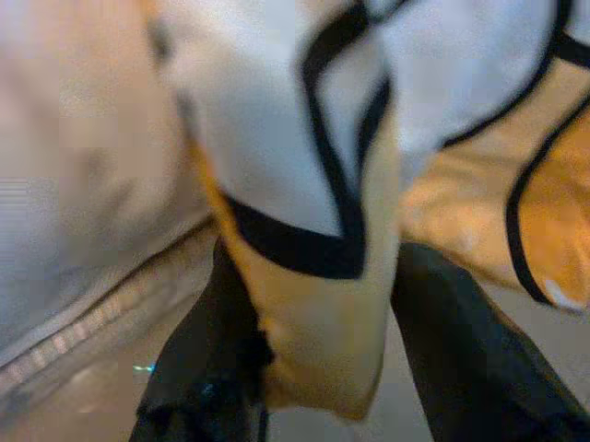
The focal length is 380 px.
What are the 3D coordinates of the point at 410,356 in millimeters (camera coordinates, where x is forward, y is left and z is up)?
(75, -22, -27)

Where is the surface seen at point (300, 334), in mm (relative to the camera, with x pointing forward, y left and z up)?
(61, 0, -18)

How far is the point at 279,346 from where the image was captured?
0.063 m

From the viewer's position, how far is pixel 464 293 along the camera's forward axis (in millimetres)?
70

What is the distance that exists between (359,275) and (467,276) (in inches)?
1.17

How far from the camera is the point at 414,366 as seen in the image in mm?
73

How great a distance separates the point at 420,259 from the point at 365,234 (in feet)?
0.097

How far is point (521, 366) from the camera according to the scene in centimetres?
6.0

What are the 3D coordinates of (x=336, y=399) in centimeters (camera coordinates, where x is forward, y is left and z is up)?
(7.1, -0.7, -3.3)

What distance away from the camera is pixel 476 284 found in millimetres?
74

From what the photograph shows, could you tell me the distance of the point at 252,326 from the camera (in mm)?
61

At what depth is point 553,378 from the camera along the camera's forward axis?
0.060 metres

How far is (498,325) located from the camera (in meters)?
0.064

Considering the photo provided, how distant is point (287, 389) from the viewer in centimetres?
6.9
